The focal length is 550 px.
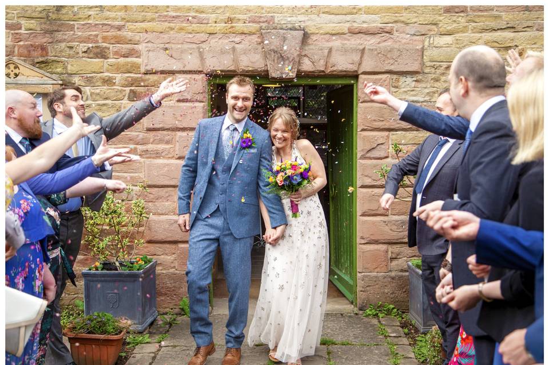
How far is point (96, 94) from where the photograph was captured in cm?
602

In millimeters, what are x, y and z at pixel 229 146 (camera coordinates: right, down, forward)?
(-377, -309, 4629)

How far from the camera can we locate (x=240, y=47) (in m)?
5.93

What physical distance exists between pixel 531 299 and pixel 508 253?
0.95 ft

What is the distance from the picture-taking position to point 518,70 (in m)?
2.68

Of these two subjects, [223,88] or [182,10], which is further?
[223,88]

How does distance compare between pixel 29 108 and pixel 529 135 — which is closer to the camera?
pixel 529 135

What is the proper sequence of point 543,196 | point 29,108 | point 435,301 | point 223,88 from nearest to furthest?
point 543,196 → point 29,108 → point 435,301 → point 223,88

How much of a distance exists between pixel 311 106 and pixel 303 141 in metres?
4.05

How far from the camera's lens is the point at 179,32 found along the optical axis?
595 cm

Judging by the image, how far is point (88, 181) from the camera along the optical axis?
12.4 ft

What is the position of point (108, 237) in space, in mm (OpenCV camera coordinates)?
(-1751, 581, 5791)

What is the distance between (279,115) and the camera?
485 centimetres

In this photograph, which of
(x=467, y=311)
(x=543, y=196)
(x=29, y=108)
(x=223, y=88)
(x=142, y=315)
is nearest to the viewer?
(x=543, y=196)

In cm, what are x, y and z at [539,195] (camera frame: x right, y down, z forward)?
(98, 5, 202)

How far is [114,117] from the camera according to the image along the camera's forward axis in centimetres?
491

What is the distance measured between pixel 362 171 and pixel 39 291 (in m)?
3.81

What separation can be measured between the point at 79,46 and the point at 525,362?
5.47 m

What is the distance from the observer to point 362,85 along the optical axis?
6011mm

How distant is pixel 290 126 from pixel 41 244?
7.91 ft

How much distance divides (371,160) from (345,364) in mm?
2339

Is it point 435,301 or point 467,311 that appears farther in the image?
point 435,301

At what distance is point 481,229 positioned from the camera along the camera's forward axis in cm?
203
